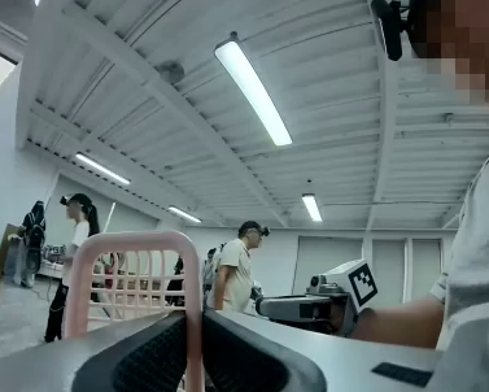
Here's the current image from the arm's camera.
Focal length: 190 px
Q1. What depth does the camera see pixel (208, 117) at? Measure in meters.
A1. I'd say 2.25 meters.

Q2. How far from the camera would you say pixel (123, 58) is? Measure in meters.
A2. The depth is 1.34 meters.

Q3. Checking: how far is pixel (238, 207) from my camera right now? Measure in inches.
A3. 187 inches.

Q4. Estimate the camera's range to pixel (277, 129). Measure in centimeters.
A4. Looks like 189 centimeters.

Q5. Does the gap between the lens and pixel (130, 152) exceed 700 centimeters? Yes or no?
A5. no

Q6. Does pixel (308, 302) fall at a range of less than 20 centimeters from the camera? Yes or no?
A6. no

